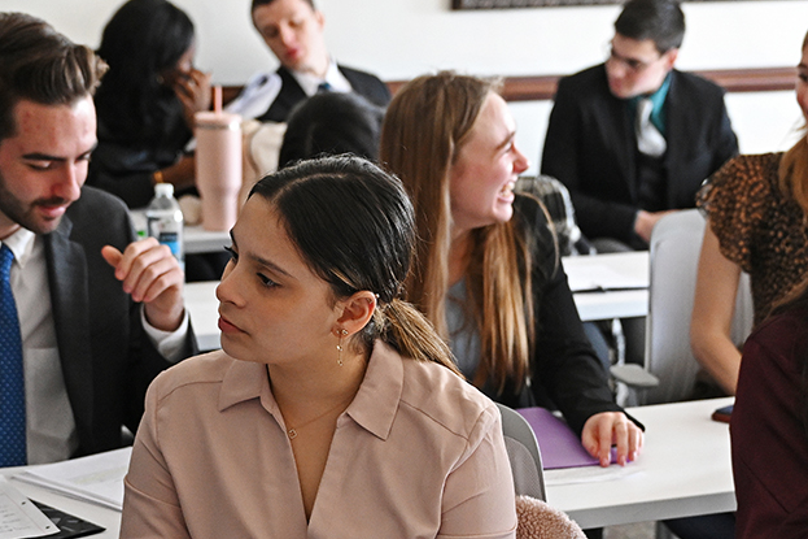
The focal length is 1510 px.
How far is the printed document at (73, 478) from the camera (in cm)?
231.4
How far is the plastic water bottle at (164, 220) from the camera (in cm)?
372.3
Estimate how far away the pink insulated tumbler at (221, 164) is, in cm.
411.3
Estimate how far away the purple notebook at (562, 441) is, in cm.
249.8
